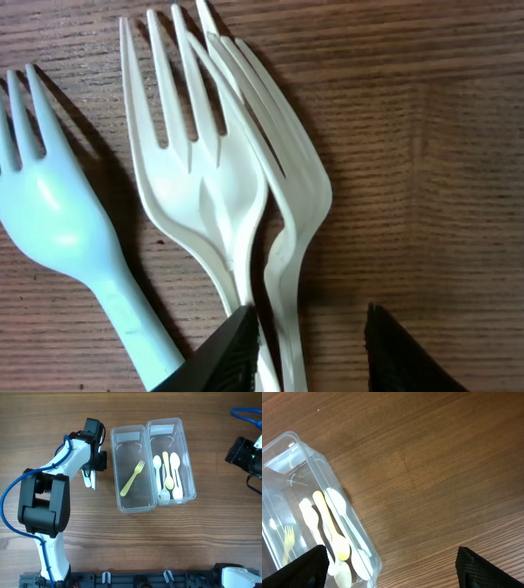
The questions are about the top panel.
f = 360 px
Input: how much left or right till im lined up with the cream fork seen at (291, 196)
Output: Left by 4 millimetres.
Input: how far is the pale blue fork seen at (53, 207) off the gripper centerline, left or right?
a. right by 62 millimetres b. left by 62 millimetres
Output: b
Input: Which way is the white fork seen at (201, 186) from the fingertips, left or right, and how far?
a. left by 25 millimetres b. right by 25 millimetres
Output: a
